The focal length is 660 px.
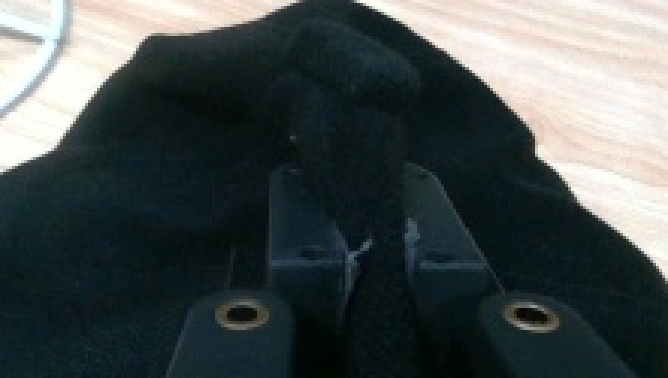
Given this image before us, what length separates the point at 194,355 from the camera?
6.7 centimetres

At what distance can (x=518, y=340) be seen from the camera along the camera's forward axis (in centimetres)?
7.0

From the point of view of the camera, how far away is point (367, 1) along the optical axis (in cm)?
30.8

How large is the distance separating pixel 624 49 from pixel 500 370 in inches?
10.67

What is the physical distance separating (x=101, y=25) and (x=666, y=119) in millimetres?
243

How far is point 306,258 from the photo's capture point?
3.31 inches

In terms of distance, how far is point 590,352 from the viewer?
6.8cm

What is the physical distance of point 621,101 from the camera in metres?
0.282

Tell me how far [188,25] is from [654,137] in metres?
0.200

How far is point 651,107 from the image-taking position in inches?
11.08

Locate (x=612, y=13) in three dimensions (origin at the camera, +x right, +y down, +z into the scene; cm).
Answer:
(12.9, -8.2, 31.5)

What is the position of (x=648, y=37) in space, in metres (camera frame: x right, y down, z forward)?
(0.141, -0.068, 0.306)

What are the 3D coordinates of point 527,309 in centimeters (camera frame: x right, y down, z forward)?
(2.2, 1.4, 7.6)

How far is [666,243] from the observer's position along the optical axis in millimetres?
243

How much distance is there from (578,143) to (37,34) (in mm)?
229

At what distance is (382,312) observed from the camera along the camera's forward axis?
0.274 ft
